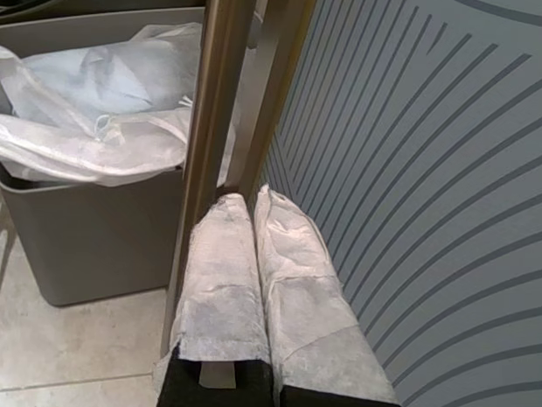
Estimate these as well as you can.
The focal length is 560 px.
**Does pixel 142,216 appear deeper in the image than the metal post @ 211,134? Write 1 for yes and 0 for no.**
1

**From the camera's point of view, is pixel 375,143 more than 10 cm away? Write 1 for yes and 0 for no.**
1

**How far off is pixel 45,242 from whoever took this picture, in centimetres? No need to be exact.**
Approximately 61 cm

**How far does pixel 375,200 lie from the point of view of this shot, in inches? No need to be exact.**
Approximately 13 in

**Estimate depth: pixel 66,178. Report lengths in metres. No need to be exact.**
Approximately 0.52 m

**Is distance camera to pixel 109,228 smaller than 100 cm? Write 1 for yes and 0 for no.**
1

